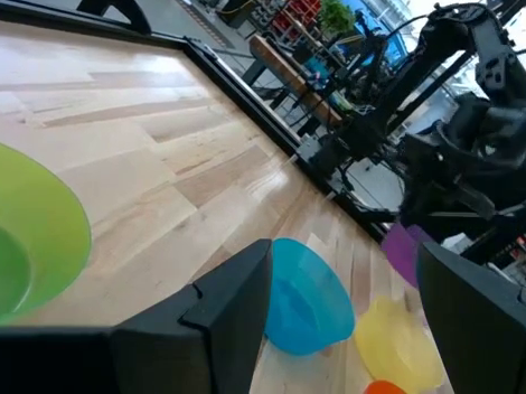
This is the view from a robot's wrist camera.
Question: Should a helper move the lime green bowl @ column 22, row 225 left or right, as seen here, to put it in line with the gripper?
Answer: Right

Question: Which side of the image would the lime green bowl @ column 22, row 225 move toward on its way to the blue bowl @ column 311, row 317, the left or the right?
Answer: Right

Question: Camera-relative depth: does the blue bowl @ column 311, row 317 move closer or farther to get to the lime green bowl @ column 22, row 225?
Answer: Closer

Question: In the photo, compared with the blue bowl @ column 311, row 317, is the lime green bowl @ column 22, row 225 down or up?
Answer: Up

